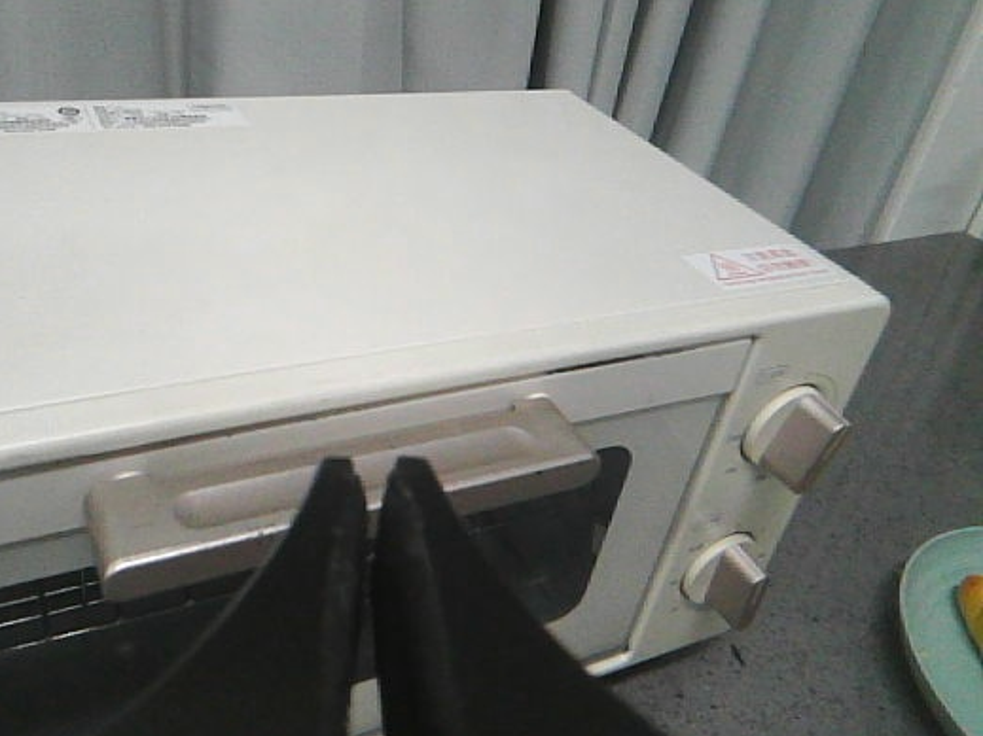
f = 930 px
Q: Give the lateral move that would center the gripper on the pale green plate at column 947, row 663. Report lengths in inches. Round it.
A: 11 inches right, more or less.
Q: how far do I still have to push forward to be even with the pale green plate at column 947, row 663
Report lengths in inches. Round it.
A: About 10 inches along the axis.
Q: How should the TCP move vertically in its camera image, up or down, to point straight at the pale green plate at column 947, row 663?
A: Down, in its own frame.
